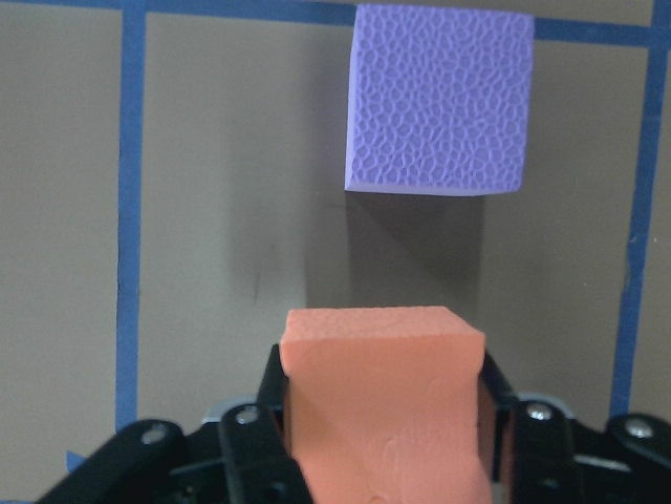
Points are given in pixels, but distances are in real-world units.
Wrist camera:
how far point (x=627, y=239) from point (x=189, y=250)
approximately 20.5 centimetres
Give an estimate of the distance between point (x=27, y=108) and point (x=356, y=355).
approximately 18.5 centimetres
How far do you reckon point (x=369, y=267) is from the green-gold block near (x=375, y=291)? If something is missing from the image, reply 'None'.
None
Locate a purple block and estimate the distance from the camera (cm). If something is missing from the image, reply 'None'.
(x=438, y=100), 16.1 centimetres
